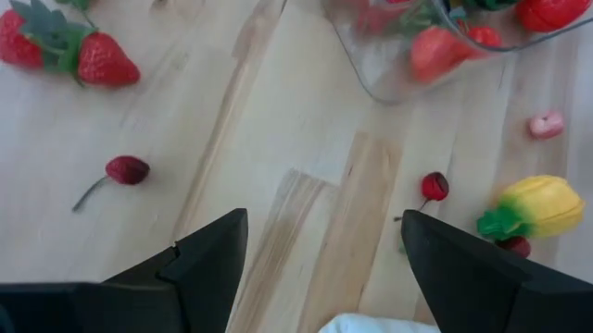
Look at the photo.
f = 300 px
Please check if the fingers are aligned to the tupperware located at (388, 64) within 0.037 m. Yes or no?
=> no
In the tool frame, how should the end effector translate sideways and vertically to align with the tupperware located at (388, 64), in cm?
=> 6.6 to the right, 5.3 up
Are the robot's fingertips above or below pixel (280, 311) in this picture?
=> above
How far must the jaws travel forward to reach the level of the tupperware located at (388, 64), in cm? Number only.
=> 17.5
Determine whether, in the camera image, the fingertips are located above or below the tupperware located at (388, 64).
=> below
